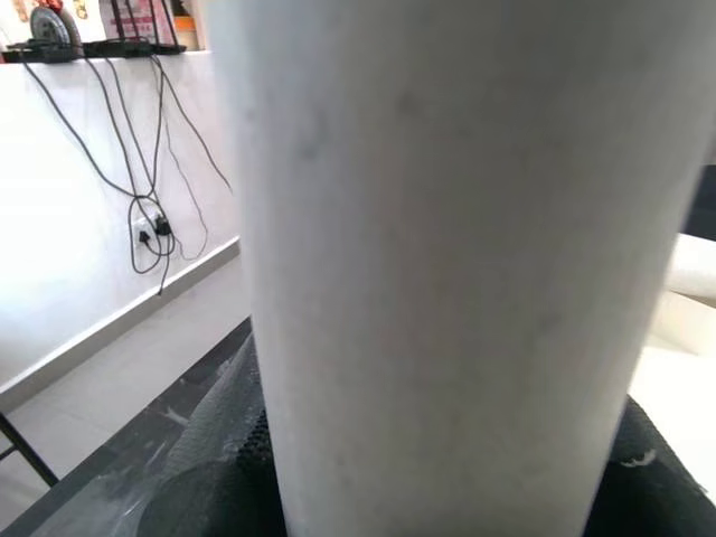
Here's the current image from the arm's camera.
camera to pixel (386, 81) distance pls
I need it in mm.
It's 36mm away.
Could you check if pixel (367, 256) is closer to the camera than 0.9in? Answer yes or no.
no
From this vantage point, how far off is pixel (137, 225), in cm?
About 141.1cm.
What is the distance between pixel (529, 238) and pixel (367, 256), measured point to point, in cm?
Close to 1.5cm.
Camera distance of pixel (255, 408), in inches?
Somewhere near 2.6in.
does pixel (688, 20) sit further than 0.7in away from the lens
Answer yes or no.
yes
